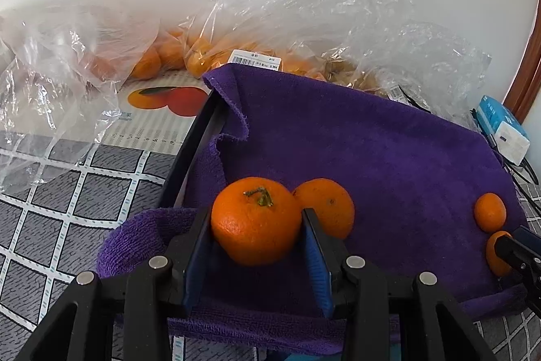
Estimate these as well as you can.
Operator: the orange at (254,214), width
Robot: 3.7 centimeters
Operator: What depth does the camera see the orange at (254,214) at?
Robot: 9.7 centimeters
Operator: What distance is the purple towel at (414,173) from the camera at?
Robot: 20.5 centimeters
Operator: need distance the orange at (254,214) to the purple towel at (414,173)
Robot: 18.4 centimeters
